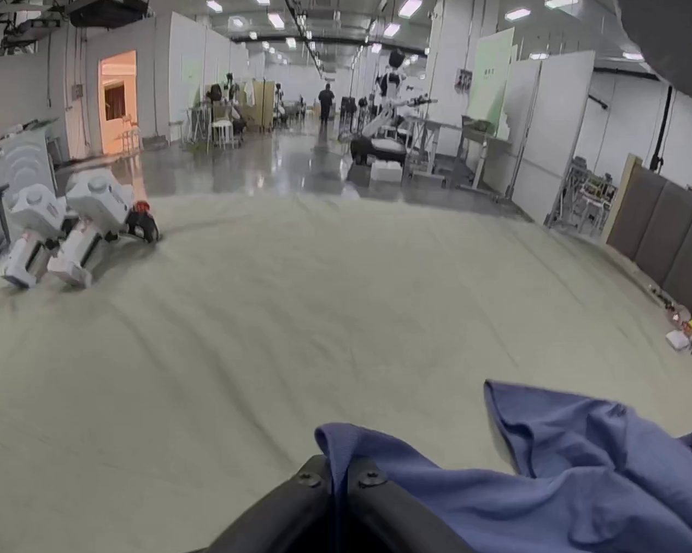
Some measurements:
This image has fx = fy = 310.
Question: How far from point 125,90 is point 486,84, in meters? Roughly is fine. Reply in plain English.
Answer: It comes to 6.6 metres.

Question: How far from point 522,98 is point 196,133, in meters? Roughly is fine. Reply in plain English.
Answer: It comes to 5.4 metres.

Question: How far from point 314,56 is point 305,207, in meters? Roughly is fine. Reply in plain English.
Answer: It comes to 6.5 metres.

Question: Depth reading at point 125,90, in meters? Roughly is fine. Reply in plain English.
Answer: It's roughly 4.7 metres from the lens.

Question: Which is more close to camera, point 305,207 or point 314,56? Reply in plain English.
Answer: It looks like point 305,207 is nearer.

